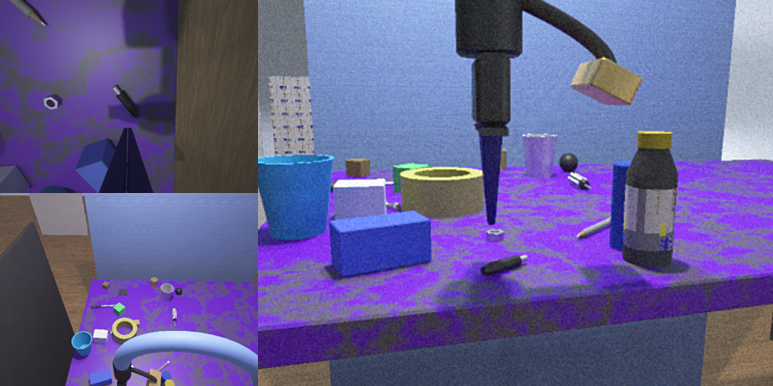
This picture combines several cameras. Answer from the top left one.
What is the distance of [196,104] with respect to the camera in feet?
3.748

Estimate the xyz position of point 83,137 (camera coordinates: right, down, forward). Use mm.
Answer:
(-68, 62, 192)

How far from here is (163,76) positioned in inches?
5.95

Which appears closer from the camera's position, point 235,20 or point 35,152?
point 35,152

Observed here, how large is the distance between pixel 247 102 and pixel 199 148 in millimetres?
631

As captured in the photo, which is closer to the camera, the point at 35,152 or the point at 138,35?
the point at 138,35

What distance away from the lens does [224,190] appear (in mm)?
1701

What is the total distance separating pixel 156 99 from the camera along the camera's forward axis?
165 mm

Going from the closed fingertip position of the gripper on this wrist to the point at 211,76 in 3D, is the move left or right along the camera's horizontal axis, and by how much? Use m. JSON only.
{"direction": "right", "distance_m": 0.674}

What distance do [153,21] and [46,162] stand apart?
26.8cm

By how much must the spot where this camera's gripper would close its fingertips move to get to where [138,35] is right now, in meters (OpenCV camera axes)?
(0.011, -0.099, 0.001)

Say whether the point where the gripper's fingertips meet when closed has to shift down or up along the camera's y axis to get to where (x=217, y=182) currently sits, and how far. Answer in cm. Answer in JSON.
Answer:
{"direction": "down", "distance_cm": 107.0}

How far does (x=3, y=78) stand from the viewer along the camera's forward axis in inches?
6.01

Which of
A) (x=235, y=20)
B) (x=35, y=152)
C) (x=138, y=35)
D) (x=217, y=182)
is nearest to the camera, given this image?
(x=138, y=35)

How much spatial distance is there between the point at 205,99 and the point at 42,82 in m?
1.247

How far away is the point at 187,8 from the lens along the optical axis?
83.7 cm

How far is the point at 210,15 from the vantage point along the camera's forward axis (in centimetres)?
85.3

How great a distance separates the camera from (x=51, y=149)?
7.99 inches

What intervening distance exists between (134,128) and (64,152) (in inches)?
4.88

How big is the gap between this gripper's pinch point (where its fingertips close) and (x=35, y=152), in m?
0.175

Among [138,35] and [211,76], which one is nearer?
[138,35]

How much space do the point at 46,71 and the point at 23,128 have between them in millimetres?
102

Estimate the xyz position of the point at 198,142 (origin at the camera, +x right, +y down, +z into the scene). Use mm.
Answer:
(740, 494, 1341)

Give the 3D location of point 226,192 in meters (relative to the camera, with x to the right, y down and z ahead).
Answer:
(1.330, 1.317, 1.726)

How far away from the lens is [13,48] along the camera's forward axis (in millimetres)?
138

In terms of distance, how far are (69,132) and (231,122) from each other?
4.981 ft

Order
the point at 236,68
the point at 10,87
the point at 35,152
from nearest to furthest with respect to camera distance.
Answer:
the point at 10,87
the point at 35,152
the point at 236,68
